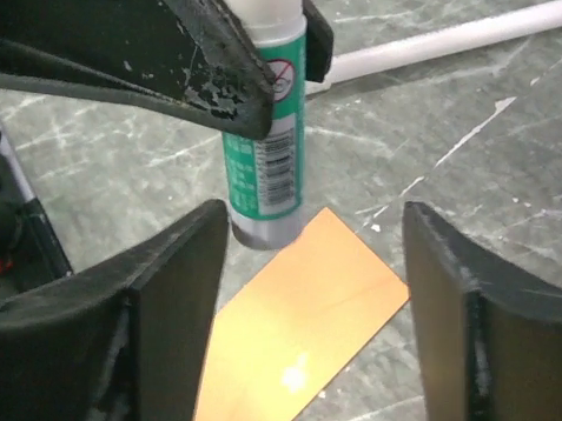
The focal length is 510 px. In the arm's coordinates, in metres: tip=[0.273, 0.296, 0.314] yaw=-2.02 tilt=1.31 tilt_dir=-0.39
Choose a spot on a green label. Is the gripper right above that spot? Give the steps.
Green label: pixel (265, 162)
Spot straight below the gripper: (315, 212)
Offset right in the picture ≈ 0.000 m
Offset up in the picture ≈ -0.001 m
Picture right, in the arm's axes = (cos(yaw), sin(yaw)) = (cos(-2.02), sin(-2.02)) = (-0.434, -0.901)
Picture up, in the arm's axes = (-sin(yaw), cos(yaw)) = (0.901, -0.434)
Move = offset right × picture right + offset up × picture up = 0.000 × (-0.434, -0.901) + (-0.001) × (0.901, -0.434) = (-0.001, 0.000) m
New position = tip + move = (0.273, 0.296) + (-0.001, 0.000) = (0.272, 0.296) m
Length of the move = √((-0.001)² + 0.000²) = 0.001 m
Lined up (within 0.02 m)? 0.001 < 0.02, so yes
